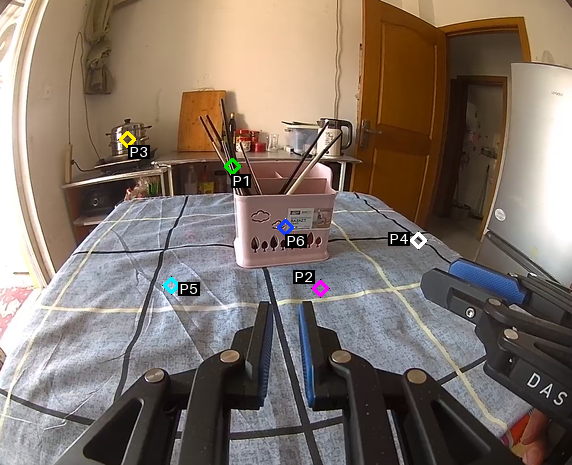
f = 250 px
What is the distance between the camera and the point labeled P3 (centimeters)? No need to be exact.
118 centimetres
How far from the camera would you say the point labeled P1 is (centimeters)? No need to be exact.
32 centimetres
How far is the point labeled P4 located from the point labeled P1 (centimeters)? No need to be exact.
39 centimetres
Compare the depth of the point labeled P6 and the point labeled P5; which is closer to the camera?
the point labeled P5
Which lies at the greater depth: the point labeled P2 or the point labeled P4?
the point labeled P4
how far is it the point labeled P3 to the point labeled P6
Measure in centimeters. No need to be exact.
137 centimetres
